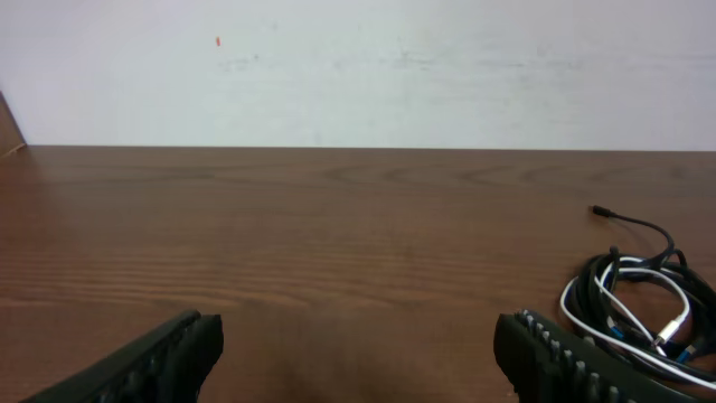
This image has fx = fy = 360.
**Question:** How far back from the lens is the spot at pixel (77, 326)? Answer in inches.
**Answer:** Approximately 11.7 in.

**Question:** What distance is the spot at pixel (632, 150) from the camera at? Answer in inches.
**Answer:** Approximately 24.9 in.

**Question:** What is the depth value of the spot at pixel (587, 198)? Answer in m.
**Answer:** Approximately 0.490 m.

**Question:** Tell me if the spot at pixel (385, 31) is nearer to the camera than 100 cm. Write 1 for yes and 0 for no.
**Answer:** 1

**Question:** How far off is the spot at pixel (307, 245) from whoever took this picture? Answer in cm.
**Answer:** Approximately 39.4 cm.

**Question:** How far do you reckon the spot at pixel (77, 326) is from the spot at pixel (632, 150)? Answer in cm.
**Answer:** Approximately 81.2 cm.

